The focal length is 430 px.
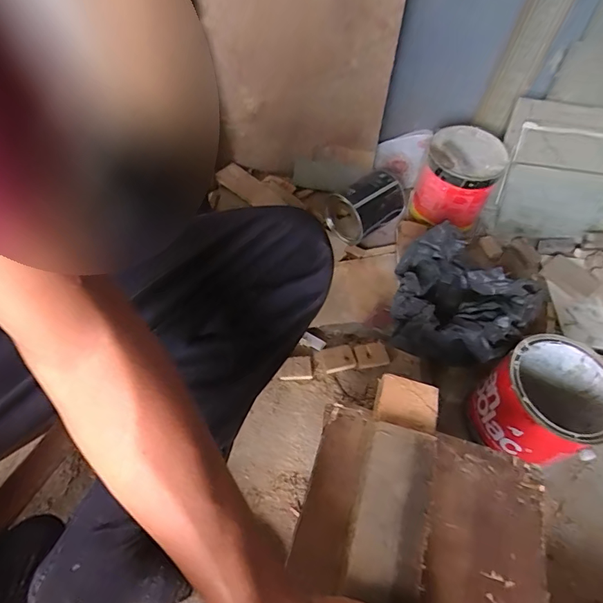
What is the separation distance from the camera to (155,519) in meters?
0.278

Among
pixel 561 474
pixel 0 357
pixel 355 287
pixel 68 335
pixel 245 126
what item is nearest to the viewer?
pixel 68 335

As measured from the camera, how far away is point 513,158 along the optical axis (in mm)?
877

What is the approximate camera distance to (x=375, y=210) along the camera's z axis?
0.826m

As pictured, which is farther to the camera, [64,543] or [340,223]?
[340,223]

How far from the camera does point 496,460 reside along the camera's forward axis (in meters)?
0.440

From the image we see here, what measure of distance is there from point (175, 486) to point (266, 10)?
2.591ft

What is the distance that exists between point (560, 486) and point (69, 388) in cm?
68.8

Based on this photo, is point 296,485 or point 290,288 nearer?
point 290,288

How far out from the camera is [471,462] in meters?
0.438

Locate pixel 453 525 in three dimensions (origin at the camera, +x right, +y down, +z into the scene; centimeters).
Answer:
(14.3, 21.1, 40.5)

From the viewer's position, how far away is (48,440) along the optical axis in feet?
1.832

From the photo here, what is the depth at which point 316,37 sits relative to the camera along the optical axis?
0.805 m

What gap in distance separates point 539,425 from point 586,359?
0.147m

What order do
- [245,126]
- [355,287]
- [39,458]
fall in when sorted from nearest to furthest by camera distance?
[39,458], [355,287], [245,126]

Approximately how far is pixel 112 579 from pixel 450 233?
2.050 feet

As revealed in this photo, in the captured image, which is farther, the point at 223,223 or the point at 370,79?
the point at 370,79

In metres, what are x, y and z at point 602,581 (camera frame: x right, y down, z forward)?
(0.404, 0.375, 0.575)

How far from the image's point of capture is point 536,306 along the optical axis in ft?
2.173

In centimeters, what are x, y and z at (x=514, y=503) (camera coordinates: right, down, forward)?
(20.8, 19.7, 42.0)

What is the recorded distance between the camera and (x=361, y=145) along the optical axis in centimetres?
90.1

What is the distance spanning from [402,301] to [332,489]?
32.1cm

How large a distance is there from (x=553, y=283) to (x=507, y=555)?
619 mm
